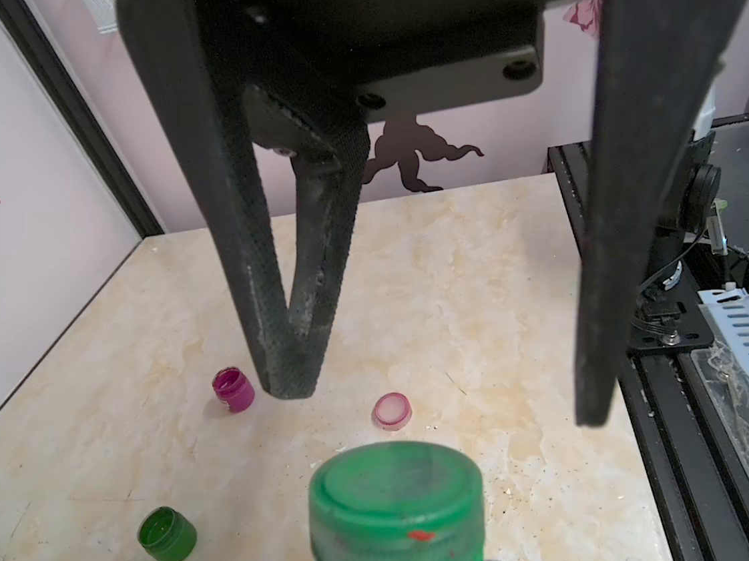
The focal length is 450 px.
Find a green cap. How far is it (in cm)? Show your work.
Pixel: (165, 535)
Edges: (146, 518), (188, 554)
Size in pixels = sqrt((188 - 146)^2 + (554 - 518)^2) = 55 px
Actual size ≈ 4.4 cm
Depth = focal length * actual size / size in pixels = 450 * 4.4 / 55 = 36.0 cm
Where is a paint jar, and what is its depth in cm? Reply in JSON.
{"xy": [397, 496], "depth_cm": 7.9}
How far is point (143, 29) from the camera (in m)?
0.086
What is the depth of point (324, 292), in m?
0.119
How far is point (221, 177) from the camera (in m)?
0.091
